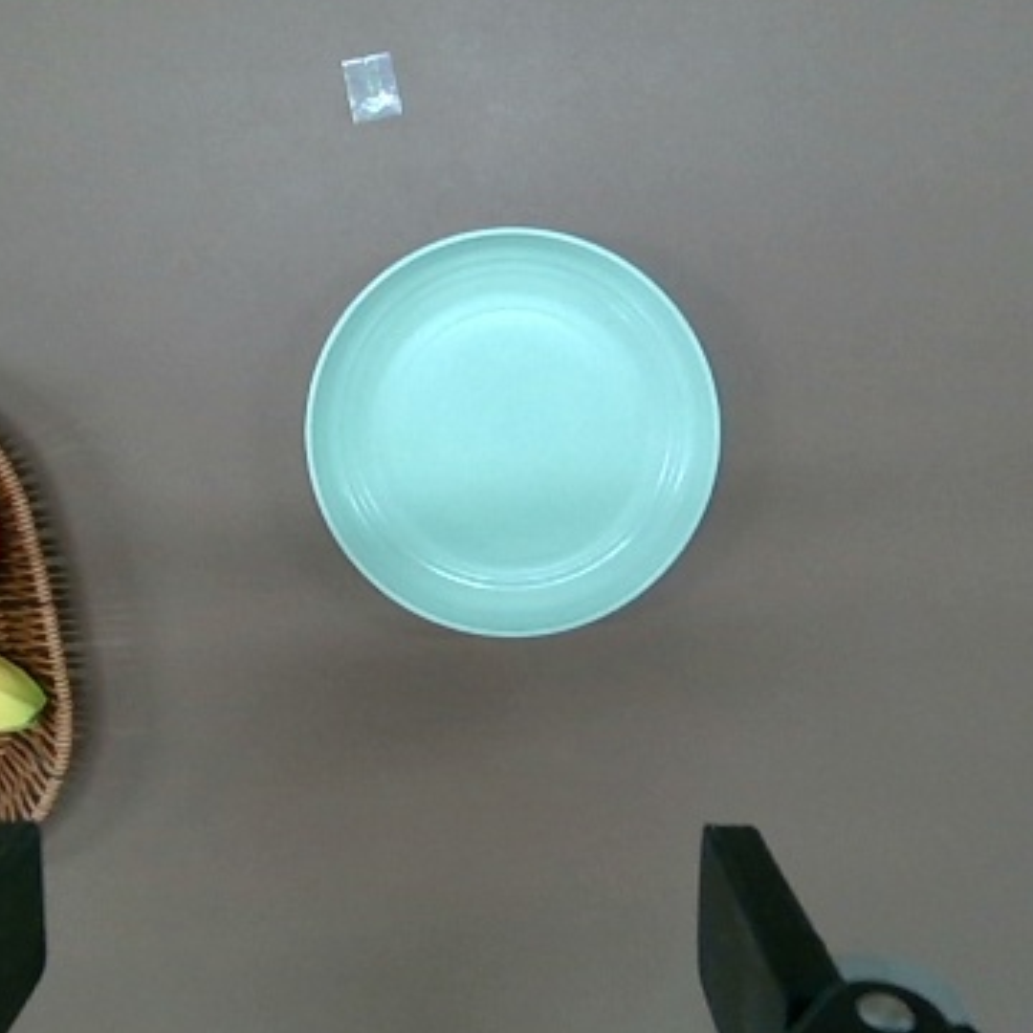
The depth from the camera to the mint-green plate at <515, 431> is 55.0 centimetres.
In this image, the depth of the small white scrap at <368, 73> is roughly 53.3 centimetres.
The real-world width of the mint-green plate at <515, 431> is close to 19.6 centimetres.
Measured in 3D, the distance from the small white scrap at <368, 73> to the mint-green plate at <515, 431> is 18.7 centimetres.
